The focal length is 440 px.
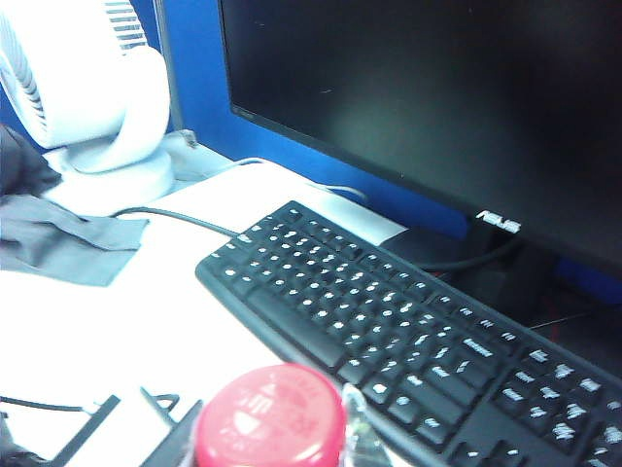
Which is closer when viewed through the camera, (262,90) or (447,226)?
(262,90)

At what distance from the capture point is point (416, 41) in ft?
0.985

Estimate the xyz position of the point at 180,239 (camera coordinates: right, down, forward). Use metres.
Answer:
(-0.159, 0.009, 0.515)

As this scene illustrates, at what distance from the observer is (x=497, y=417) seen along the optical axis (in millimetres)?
318

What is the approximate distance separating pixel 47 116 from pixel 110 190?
121 mm

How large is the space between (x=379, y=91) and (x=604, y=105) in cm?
15.1

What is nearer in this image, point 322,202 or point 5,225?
point 5,225

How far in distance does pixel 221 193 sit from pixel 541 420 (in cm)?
45.1

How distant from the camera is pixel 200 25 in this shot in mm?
669

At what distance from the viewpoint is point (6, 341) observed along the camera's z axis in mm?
391

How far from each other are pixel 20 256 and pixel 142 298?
135 millimetres

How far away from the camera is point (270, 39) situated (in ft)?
1.297

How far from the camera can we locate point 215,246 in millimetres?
508

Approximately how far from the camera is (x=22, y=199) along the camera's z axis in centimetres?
48.8

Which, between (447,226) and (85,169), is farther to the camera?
(85,169)

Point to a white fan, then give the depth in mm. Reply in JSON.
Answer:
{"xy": [87, 97], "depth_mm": 527}

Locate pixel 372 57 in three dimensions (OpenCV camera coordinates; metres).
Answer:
(0.042, -0.130, 0.330)

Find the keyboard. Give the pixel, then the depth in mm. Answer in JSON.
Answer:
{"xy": [407, 331], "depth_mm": 376}

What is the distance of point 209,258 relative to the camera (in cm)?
45.8

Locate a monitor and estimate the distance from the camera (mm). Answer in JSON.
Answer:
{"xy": [417, 97], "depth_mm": 320}

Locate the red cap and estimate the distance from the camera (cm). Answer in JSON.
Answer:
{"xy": [271, 418], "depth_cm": 8.5}
